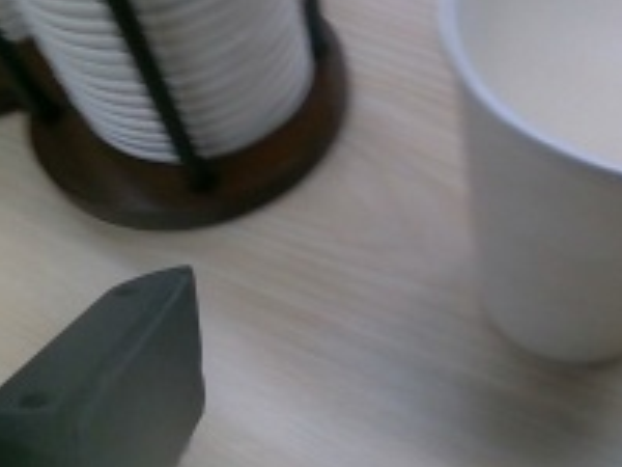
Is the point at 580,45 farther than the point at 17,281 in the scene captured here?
No

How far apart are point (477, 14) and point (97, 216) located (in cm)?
13.4

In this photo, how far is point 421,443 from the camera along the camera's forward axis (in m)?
0.16

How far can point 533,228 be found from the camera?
0.12 m

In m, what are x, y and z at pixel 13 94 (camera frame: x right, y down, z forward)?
(-0.101, -0.047, 0.250)

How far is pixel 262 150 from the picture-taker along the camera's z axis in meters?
0.21

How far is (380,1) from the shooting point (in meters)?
0.26

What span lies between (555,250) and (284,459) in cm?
8.6

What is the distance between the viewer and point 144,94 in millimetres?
191

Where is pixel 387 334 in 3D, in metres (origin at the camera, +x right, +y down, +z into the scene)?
(0.021, 0.027, 0.182)

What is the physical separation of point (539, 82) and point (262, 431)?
0.11 metres

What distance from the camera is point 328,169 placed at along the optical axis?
0.717ft

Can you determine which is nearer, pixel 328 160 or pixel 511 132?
pixel 511 132

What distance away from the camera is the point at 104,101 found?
0.20 metres

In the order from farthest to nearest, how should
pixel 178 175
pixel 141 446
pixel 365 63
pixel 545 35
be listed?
pixel 365 63 > pixel 178 175 > pixel 545 35 > pixel 141 446

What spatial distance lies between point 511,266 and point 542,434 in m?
0.05

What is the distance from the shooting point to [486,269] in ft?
0.52

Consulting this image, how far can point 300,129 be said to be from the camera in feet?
0.71

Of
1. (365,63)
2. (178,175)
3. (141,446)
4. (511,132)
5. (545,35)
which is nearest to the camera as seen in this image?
(141,446)

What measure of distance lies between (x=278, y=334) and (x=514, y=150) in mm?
98

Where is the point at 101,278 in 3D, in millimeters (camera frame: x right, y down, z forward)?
(-61, 14, 209)

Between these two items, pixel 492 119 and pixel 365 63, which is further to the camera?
pixel 365 63

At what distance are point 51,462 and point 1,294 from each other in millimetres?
158
